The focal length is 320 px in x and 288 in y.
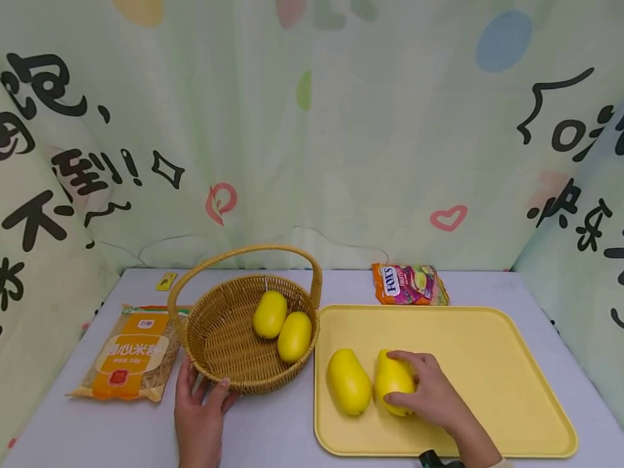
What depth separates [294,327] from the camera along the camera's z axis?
61.9cm

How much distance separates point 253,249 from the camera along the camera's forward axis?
1.513 ft

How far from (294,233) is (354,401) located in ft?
1.301

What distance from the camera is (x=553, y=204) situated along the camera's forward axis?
691 millimetres

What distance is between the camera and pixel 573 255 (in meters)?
0.650

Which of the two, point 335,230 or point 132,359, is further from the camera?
point 335,230

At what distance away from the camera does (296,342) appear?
59.3cm

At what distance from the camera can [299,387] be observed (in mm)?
586

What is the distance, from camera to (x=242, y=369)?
59.5 centimetres

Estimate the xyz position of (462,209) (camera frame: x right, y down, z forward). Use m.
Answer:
(0.331, -0.059, 0.693)

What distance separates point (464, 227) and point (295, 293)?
0.420 metres

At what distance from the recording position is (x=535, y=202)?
66.9 centimetres

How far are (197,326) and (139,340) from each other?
0.108 metres

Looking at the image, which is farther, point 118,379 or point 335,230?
point 335,230

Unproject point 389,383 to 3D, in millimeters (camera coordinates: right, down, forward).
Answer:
(132, 283, 538)

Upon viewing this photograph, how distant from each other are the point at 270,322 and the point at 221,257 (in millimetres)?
236

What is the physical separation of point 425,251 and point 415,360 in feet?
1.074

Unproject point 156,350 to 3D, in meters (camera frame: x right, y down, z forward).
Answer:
(-0.292, 0.243, 0.601)

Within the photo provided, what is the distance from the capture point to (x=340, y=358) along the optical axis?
575mm

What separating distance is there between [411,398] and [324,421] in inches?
6.17
